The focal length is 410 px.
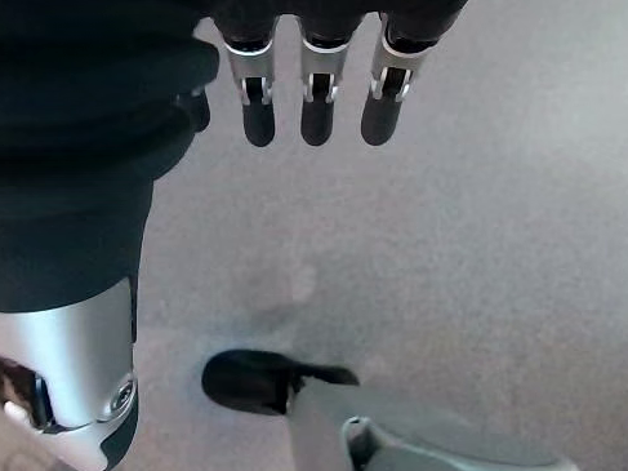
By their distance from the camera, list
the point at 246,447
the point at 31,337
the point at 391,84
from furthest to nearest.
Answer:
1. the point at 246,447
2. the point at 391,84
3. the point at 31,337

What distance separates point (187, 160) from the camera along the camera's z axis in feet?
1.871

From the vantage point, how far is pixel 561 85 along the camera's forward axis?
61.0 centimetres

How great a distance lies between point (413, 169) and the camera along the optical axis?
577 millimetres

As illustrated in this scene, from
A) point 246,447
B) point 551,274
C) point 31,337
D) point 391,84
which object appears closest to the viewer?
point 31,337

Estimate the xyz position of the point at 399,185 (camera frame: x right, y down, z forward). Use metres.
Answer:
(0.116, -0.069, 0.571)

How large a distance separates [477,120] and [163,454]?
2.000ft

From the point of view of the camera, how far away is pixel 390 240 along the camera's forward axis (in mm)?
554

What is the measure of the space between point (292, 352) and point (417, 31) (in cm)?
45.6

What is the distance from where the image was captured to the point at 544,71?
2.015 ft

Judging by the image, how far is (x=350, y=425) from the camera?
0.672 ft

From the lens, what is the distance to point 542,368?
52.5 centimetres

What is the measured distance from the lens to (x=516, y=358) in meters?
0.527

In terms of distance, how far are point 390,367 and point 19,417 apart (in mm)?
461

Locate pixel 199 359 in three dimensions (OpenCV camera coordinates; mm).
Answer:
(-148, 160, 515)

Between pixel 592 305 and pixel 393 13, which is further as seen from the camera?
pixel 592 305

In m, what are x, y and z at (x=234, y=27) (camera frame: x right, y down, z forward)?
(-0.025, -0.064, 0.122)

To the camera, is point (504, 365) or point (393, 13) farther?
point (504, 365)

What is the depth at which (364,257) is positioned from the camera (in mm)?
548

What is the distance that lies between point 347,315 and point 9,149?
0.494 metres

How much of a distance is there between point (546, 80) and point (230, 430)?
25.34 inches

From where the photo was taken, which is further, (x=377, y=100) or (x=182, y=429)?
(x=182, y=429)

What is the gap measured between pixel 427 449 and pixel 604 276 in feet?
1.610
